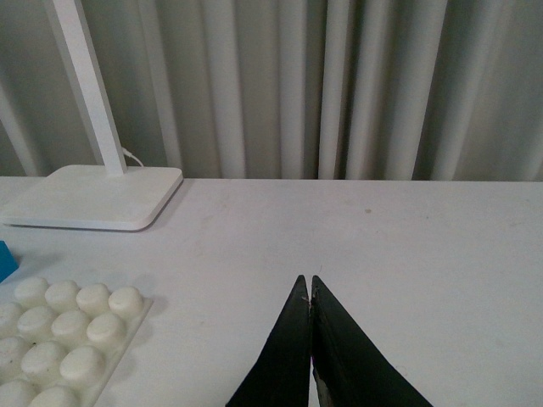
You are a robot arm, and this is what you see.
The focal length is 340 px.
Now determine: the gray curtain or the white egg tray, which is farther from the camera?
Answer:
The gray curtain.
